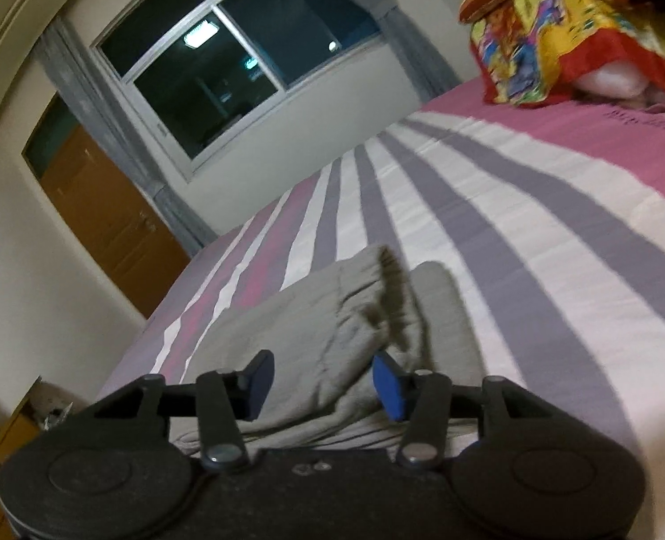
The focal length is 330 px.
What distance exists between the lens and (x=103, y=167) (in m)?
1.830

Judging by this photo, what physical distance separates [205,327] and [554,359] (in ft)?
1.931

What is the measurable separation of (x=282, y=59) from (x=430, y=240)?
1.868m

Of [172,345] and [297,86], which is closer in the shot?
[172,345]

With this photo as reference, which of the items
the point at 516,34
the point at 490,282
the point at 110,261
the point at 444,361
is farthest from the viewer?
the point at 110,261

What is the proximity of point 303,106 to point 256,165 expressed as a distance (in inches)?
18.31

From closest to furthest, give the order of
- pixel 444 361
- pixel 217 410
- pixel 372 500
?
pixel 372 500
pixel 217 410
pixel 444 361

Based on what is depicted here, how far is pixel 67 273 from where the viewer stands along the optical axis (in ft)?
6.320

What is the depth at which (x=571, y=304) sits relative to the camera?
0.599 ft

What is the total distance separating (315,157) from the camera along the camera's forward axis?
1.905 m

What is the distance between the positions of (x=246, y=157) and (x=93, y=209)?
50.33 inches

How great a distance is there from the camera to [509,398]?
7.8cm

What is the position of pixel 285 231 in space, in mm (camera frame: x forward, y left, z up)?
(792, 115, 95)

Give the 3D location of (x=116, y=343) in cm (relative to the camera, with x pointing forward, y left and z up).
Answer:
(208.6, 165.7, -55.3)

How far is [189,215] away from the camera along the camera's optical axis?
77.06 inches

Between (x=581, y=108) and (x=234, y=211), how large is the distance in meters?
1.966

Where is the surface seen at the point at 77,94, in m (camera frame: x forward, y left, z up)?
(1.455, 1.684, 1.195)

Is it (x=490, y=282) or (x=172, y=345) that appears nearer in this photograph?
(x=490, y=282)

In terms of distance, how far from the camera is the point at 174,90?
173.9cm

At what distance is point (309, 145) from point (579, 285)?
73.85 inches

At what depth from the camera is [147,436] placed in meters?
0.054

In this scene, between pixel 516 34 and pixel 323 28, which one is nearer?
pixel 516 34

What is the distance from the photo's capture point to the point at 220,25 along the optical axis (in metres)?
1.559
